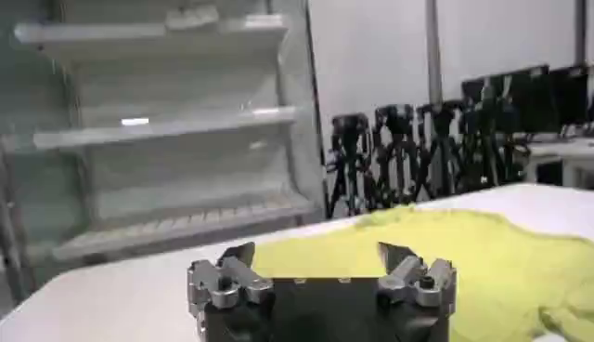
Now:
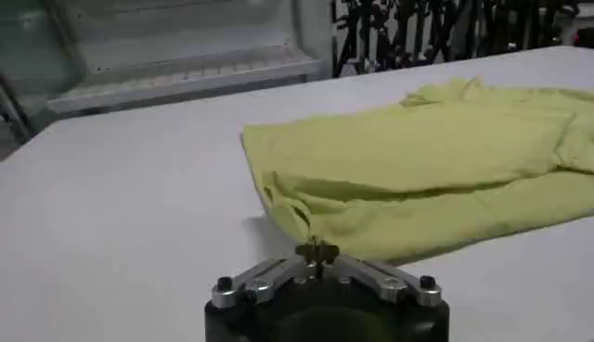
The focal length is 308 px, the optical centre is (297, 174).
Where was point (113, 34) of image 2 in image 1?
[127, 185]
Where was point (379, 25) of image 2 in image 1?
[363, 169]
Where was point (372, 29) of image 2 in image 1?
[358, 172]
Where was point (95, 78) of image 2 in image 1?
[101, 226]
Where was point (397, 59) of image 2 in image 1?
[384, 195]
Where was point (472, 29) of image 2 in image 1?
[446, 167]
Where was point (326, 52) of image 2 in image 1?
[318, 193]
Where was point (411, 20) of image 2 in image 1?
[391, 163]
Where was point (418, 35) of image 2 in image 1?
[399, 175]
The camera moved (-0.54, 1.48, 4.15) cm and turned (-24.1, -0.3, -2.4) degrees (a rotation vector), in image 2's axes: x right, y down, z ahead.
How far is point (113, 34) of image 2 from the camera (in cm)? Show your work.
Match in image 1: (127, 185)
Lens distortion: small
Corrected for the turn = (127, 185) rotated by (24.1, 0.3, 2.4) degrees = (118, 41)
Disparity in y = 41 - 34 = 7 px, too small to triangulate
Depth by eye ≈ 121.5 cm
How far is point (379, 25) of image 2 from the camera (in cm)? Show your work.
Match in image 1: (363, 169)
Lens distortion: small
Corrected for the turn = (363, 169) rotated by (24.1, 0.3, 2.4) degrees = (375, 33)
Disparity in y = 33 - 25 = 8 px, too small to triangulate
Depth by eye ≈ 111.8 cm
